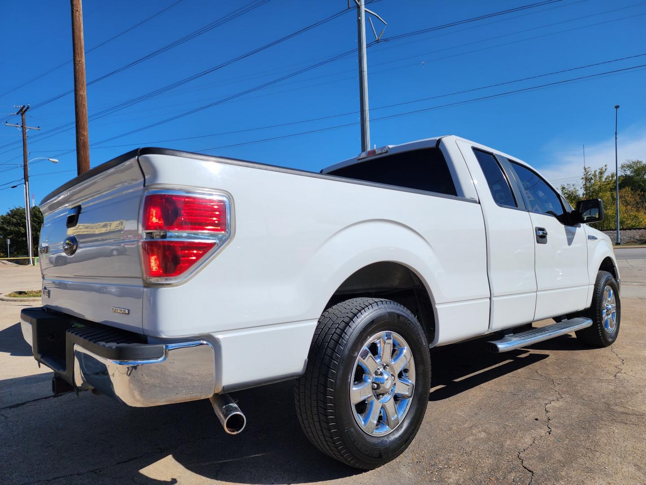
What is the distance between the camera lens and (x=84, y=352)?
204 centimetres

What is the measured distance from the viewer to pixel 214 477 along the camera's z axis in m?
2.41

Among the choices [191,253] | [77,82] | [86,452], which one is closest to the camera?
[191,253]

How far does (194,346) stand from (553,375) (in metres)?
3.59

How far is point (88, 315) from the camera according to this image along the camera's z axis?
2.41 metres

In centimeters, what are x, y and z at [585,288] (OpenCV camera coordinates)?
(265, 47, 462)

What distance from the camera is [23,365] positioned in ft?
16.0

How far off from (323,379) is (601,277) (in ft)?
13.4

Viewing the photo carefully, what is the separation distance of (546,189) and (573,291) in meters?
1.03

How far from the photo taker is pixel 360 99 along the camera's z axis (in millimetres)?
11758

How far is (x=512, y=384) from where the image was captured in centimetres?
389

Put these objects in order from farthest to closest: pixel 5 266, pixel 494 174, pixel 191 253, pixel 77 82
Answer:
pixel 5 266 → pixel 77 82 → pixel 494 174 → pixel 191 253

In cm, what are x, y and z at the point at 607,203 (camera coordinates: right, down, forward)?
(3111, -429, 5003)

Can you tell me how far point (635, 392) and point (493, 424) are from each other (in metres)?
1.45

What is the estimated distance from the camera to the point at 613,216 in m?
50.0

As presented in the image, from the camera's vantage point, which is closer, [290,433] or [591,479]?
[591,479]

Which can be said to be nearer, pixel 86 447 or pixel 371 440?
pixel 371 440

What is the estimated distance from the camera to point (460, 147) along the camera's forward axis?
3.63 meters

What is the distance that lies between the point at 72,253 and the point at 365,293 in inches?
68.5

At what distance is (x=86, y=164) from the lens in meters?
9.12

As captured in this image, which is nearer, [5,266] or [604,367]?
[604,367]

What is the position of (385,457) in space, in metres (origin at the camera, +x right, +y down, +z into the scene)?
(0.33, 1.15, 2.44)

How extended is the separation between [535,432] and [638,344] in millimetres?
3274
